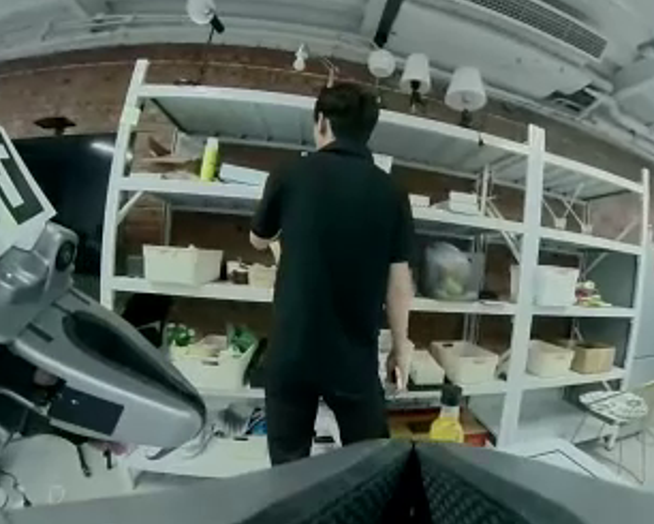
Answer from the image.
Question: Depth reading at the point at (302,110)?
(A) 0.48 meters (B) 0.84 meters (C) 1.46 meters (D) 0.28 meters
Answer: C

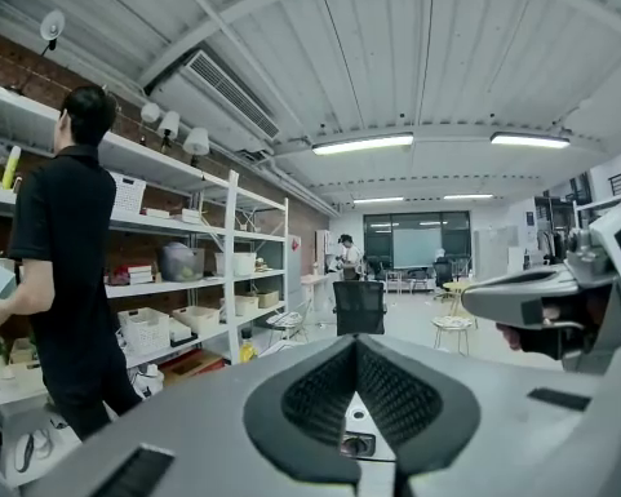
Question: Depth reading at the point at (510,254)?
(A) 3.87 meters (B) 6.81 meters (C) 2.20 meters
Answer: A

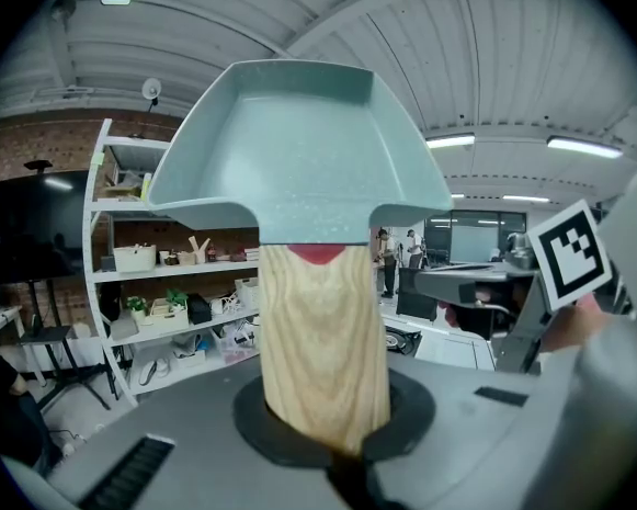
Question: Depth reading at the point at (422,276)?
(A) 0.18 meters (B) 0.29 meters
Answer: A

